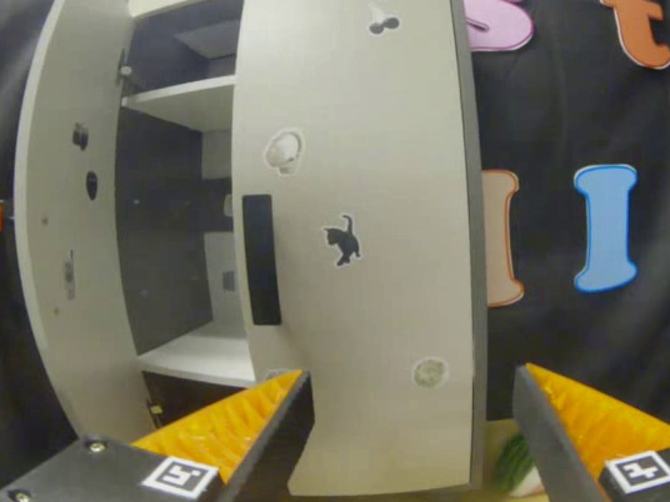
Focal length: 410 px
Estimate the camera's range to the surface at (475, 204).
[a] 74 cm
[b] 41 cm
b
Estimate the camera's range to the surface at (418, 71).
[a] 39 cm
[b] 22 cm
a
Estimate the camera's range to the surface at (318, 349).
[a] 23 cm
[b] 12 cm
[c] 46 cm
c
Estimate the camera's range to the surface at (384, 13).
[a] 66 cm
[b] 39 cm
b
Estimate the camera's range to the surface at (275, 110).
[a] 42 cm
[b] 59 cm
a
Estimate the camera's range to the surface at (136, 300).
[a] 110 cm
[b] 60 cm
b
